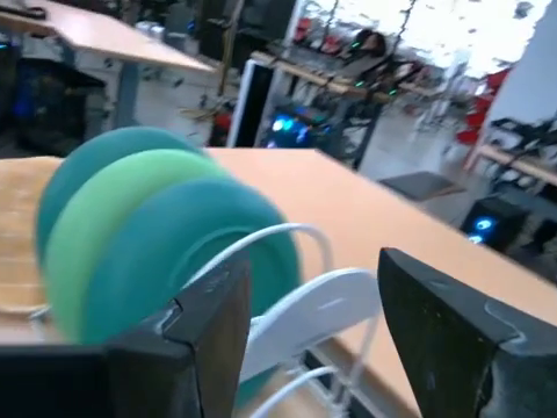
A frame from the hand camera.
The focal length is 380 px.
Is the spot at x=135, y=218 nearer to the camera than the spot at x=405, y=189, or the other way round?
the spot at x=135, y=218
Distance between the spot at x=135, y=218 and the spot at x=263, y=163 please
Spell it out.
eighty-six centimetres
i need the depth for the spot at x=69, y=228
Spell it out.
thirty-three centimetres
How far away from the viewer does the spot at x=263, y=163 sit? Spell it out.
one hundred seventeen centimetres
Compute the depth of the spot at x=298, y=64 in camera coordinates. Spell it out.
three hundred twenty-four centimetres
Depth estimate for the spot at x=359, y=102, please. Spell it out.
three hundred twenty-seven centimetres
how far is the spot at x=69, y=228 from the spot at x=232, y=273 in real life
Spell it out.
thirty centimetres
